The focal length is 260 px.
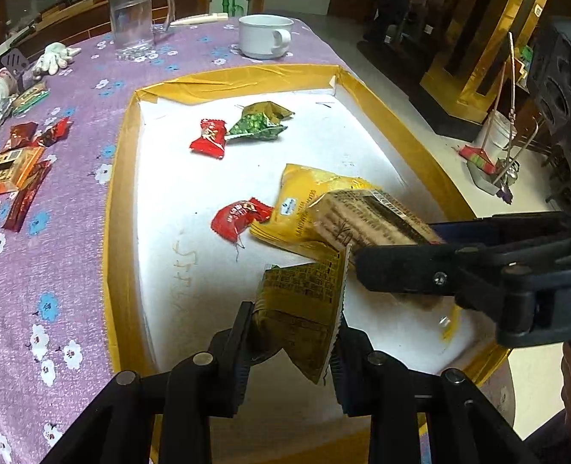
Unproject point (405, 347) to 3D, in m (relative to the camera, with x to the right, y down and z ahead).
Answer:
(0.077, 0.073, 0.143)

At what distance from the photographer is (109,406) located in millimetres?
49

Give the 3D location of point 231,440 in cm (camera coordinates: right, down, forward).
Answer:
(-3.1, 11.7, 11.0)

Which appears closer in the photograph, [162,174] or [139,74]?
[162,174]

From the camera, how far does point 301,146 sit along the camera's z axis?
22.8 centimetres

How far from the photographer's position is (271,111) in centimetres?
22.8

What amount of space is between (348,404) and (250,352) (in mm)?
44

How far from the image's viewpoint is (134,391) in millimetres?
58

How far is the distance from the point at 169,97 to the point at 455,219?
0.284 metres

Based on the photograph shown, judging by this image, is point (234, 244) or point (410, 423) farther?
point (234, 244)

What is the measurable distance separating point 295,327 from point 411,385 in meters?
0.048

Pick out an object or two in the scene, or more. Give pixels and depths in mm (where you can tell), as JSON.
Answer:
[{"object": "small yellow snack packet", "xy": [302, 315], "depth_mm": 94}, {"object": "glass jug", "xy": [136, 16]}, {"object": "white cup", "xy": [265, 36], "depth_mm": 306}, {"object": "orange box", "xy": [2, 170]}, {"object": "green packet", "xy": [254, 126], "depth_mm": 210}, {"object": "yellow biscuit packet", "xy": [302, 199], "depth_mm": 166}]

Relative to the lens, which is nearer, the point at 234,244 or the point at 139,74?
the point at 234,244

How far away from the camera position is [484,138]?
5.234 feet

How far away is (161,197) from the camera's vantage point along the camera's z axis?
0.616ft

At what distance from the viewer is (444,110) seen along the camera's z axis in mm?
1554

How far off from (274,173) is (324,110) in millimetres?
113

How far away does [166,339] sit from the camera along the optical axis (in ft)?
0.448
